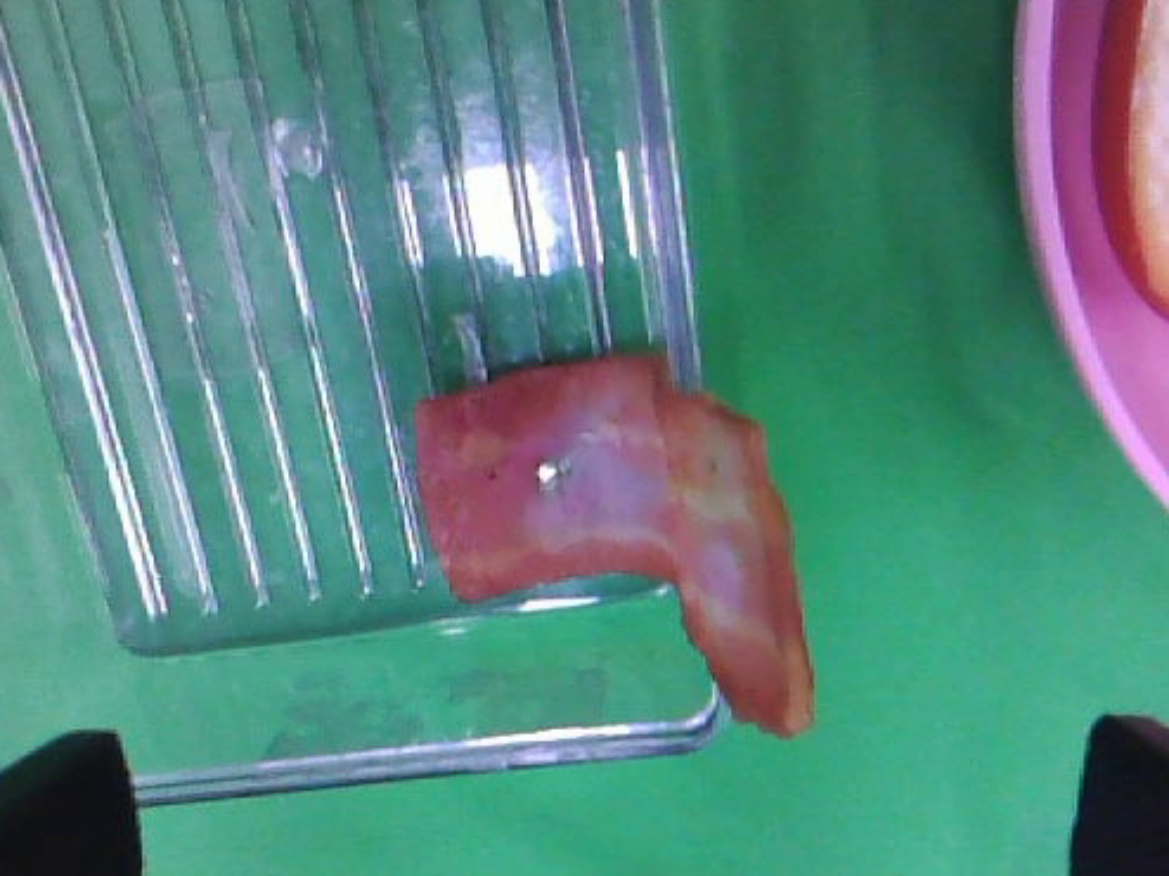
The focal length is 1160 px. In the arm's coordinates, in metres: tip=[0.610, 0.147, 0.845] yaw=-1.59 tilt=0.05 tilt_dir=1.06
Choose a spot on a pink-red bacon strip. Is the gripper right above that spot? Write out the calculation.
Pink-red bacon strip: at (566, 469)
Where the gripper would land: (621, 479)
Offset right in the image ≈ -0.011 m
Offset up in the image ≈ 0.002 m
Image right, in the arm's axes = (cos(yaw), sin(yaw)) = (cos(-1.59), sin(-1.59)) = (-0.019, -1.000)
Image up, in the arm's axes = (-sin(yaw), cos(yaw)) = (1.000, -0.019)
Move = offset right * image right + offset up * image up = -0.011 * (-0.019, -1.000) + 0.002 * (1.000, -0.019) = (0.002, 0.011) m
Goal = tip + move = (0.610, 0.147) + (0.002, 0.011) = (0.612, 0.158) m
Length of the move = sqrt(0.002^2 + 0.011^2) = 0.011 m
Lined up (within 0.02 m)? 0.011 < 0.02, so yes
